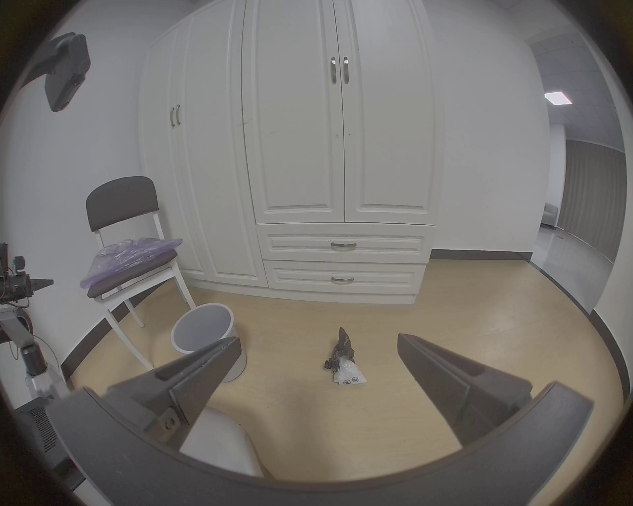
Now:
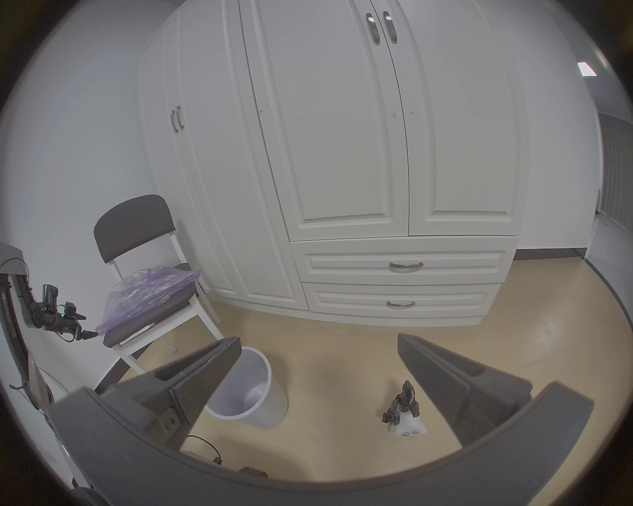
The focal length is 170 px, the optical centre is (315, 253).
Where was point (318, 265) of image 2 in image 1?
[276, 244]
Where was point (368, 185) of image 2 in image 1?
[316, 183]
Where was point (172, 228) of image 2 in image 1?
[156, 208]
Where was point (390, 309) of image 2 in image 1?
[334, 284]
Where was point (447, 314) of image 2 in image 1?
[383, 291]
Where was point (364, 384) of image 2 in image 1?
[312, 344]
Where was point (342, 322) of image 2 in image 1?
[296, 298]
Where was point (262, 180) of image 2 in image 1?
[239, 174]
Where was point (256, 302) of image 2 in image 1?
[222, 282]
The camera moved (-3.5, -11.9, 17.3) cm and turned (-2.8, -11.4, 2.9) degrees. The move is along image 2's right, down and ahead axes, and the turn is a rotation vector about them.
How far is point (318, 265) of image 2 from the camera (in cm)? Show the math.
Match in image 1: (276, 244)
Lens distortion: small
Without the rotation = (276, 244) rotated by (2.8, 11.4, -2.9) degrees = (310, 237)
Shift in y = 237 − 265 = -28 px
Pixels from centre = 237 − 253 = -16 px
Depth = (focal length × move down − pixels from centre × move ahead) ÷ shift = (170 × (-11.9) − (-16) × 17.3) ÷ (-28) = (-2023 − (-276.8)) ÷ (-28) = -1746.2 ÷ (-28) = 62.4 cm
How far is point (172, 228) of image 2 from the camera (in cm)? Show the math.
Match in image 1: (156, 208)
Lens distortion: too large to triangulate
Estimated depth ≈ 63.9 cm
